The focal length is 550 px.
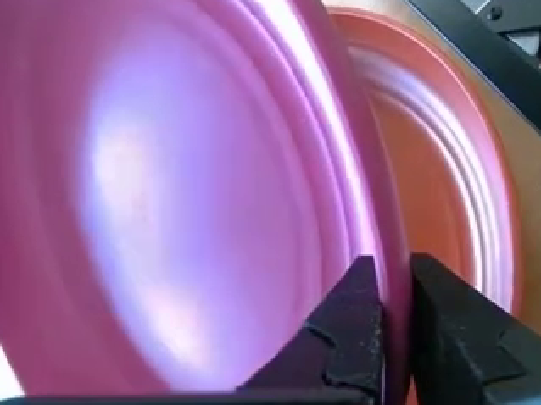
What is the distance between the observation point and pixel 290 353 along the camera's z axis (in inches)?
2.64

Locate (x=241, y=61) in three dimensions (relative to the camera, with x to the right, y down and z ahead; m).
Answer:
(-0.006, -0.033, 0.131)

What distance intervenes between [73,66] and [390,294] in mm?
135

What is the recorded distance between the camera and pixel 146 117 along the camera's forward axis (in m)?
0.164

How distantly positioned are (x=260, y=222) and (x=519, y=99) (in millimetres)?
74

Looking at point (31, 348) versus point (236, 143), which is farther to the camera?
point (31, 348)

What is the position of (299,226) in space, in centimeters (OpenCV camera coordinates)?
(0.7, 0.6, 13.0)

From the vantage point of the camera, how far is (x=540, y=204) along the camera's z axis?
0.155 m

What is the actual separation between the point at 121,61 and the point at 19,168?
0.204 feet

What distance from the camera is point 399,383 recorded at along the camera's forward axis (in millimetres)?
86

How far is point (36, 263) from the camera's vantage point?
19.9 cm

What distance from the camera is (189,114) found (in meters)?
0.152

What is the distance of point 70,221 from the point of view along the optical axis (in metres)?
0.195

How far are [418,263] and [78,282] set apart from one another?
0.134 m

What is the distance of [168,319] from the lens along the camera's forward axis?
0.173 metres

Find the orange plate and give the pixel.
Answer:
[462,244]

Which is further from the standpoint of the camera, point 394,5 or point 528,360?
point 394,5

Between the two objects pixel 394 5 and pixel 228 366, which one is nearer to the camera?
pixel 228 366
